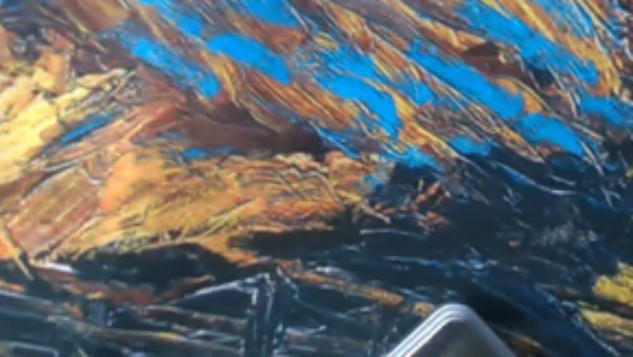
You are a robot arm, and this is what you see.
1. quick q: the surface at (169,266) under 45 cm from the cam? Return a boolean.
True
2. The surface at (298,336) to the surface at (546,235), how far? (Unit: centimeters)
7.9
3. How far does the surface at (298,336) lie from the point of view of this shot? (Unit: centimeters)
29.4
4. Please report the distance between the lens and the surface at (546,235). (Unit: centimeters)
28.4
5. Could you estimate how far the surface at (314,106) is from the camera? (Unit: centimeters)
29.1
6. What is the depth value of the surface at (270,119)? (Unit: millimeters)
292
